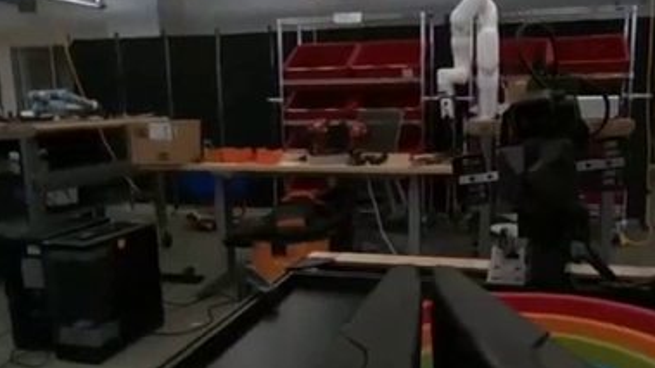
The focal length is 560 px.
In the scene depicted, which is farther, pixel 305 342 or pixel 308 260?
pixel 308 260

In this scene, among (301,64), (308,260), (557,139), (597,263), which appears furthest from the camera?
(301,64)

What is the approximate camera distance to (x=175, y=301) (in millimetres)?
3341

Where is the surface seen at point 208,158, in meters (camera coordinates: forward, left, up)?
(3.323, 0.678, 0.148)

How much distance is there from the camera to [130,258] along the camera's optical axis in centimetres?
286.5

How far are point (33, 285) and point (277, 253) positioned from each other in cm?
119.7

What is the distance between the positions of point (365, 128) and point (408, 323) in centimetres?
305.6

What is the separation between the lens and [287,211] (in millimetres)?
3046

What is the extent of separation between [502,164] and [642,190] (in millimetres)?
3305

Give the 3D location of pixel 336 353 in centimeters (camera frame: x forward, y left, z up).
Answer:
(6.9, -0.1, -2.1)

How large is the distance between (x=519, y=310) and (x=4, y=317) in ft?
11.92

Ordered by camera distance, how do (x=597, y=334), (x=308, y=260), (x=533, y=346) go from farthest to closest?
(x=308, y=260)
(x=597, y=334)
(x=533, y=346)

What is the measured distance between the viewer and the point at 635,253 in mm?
3073

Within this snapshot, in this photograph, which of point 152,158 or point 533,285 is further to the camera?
point 152,158

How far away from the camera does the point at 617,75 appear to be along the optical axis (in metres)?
3.46

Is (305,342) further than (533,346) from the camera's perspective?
Yes

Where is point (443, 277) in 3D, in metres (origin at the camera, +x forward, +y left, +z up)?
(0.097, -0.021, -0.016)

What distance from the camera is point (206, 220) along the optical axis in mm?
4547

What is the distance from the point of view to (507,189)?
1.854 ft

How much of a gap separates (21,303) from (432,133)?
2428 millimetres

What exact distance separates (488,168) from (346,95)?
10.722ft

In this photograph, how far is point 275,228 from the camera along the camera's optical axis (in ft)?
9.34

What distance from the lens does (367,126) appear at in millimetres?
3126
